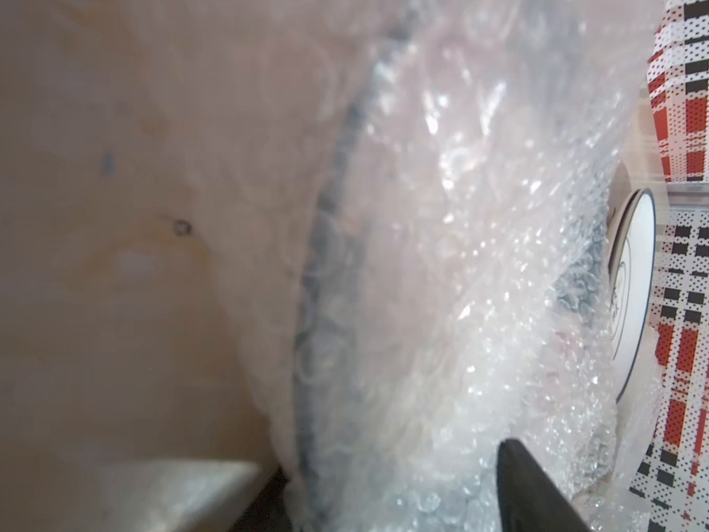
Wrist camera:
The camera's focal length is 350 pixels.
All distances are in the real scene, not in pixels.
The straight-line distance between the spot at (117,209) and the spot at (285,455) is 61 mm.
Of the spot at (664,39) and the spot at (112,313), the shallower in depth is the spot at (112,313).
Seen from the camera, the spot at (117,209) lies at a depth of 67 mm.
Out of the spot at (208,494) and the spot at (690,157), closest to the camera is the spot at (208,494).
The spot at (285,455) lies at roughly 88 mm from the camera.
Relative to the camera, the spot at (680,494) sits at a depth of 506 mm.
